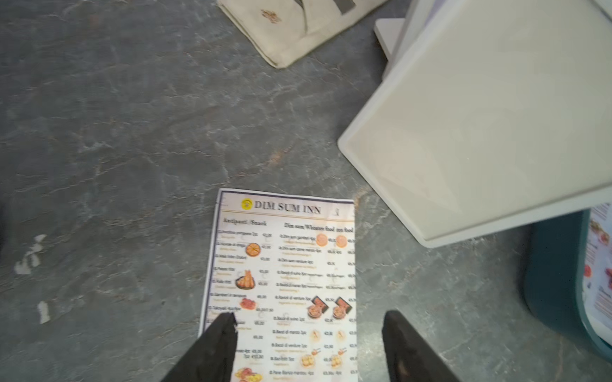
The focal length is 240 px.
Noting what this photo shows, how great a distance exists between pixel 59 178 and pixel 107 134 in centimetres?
6.4

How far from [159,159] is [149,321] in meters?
0.163

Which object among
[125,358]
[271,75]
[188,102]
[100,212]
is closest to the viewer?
[125,358]

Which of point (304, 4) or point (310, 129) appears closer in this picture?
point (310, 129)

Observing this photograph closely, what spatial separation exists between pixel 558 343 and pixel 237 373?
392mm

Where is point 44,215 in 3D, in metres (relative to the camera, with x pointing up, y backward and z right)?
(-0.024, -0.246, -0.273)

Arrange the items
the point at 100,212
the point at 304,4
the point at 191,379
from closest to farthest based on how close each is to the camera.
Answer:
the point at 191,379, the point at 100,212, the point at 304,4

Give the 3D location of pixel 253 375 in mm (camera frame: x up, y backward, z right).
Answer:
(-179, -244, -54)

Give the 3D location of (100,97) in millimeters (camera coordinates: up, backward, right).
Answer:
(104, -279, -243)

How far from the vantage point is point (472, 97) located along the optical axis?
17.9 cm

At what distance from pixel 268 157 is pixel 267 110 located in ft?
0.199

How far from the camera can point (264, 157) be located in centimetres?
29.3

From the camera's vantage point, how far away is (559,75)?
0.142 meters

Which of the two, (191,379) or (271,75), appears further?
(271,75)

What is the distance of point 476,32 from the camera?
16.0 cm

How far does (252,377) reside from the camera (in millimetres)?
243

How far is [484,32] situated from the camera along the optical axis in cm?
15.8

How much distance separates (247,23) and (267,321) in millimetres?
356

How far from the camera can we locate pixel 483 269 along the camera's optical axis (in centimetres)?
30.5

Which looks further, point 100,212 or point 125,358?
point 100,212

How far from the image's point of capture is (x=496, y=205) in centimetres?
20.3

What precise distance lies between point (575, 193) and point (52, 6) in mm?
559

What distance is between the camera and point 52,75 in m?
0.276
